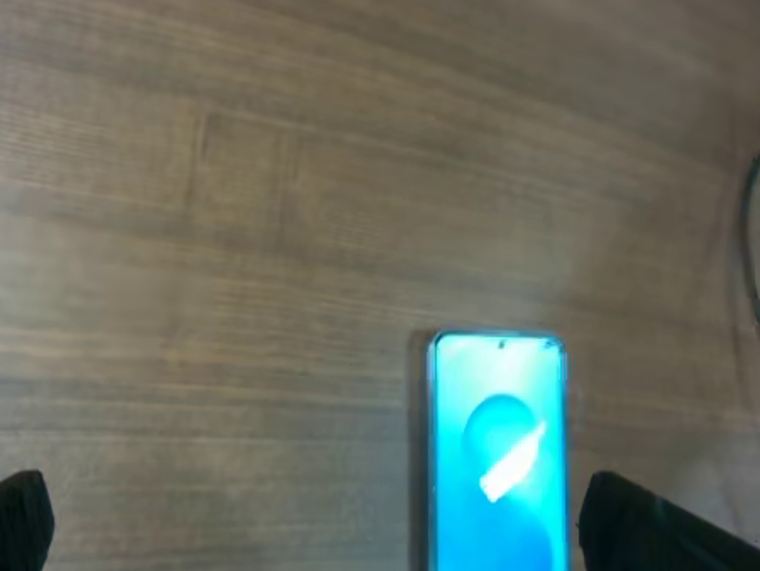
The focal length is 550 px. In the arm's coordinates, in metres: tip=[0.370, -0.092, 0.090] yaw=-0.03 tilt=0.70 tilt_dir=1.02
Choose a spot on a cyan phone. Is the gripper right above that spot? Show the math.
Cyan phone: at (496, 371)
Where the gripper would land: (204, 439)
Error right in the picture ≈ 0.121 m
Error up in the picture ≈ 0.025 m
Picture right, in the arm's axes = (cos(yaw), sin(yaw)) = (cos(-0.03), sin(-0.03)) = (1.000, -0.030)
Picture up, in the arm's axes = (-sin(yaw), cos(yaw)) = (0.030, 1.000)
Move = error right × picture right + error up × picture up = 0.121 × (1.000, -0.030) + 0.025 × (0.030, 1.000) = (0.122, 0.021) m
Target = tip + move = (0.370, -0.092) + (0.122, 0.021) = (0.492, -0.071) m
Distance to move = √(0.122² + 0.021²) = 0.124 m
Lined up (within 0.02 m)? 0.124 ≥ 0.02, so no
